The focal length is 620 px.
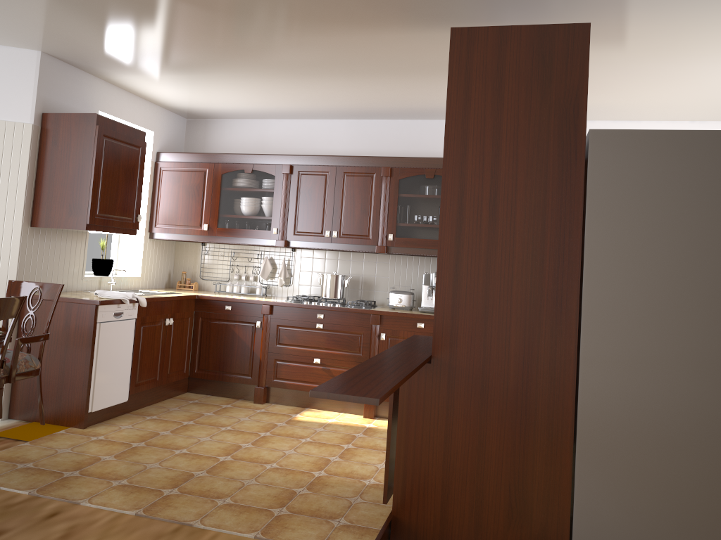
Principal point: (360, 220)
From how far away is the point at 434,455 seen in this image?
8.29 feet

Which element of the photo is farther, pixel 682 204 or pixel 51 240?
pixel 51 240

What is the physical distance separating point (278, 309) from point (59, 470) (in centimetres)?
208

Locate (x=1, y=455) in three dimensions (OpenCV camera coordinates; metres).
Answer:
(-1.93, 1.27, 3.34)

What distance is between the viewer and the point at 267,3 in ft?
10.4

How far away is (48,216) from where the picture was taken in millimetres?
4150

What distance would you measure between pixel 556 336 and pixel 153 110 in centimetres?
424

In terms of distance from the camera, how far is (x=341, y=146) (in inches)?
220

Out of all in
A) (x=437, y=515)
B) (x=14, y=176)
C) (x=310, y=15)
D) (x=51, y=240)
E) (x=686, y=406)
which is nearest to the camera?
(x=686, y=406)

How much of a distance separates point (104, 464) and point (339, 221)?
246 cm

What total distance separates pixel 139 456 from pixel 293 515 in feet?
3.75

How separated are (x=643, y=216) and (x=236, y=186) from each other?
11.9 feet

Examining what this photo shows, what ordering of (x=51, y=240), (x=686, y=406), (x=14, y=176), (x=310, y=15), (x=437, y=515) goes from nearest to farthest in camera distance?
(x=686, y=406), (x=437, y=515), (x=310, y=15), (x=14, y=176), (x=51, y=240)

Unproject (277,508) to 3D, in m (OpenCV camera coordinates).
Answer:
(-0.38, 1.34, 2.89)

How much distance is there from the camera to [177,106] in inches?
218

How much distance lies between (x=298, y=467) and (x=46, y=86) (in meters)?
3.03

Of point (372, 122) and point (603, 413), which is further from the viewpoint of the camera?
point (372, 122)

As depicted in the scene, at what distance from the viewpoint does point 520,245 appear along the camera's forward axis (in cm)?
251

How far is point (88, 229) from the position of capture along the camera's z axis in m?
4.09

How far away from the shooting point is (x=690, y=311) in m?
2.33

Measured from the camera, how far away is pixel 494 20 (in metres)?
3.18

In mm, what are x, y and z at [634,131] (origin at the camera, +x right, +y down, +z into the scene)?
(1072, -350, 2440)
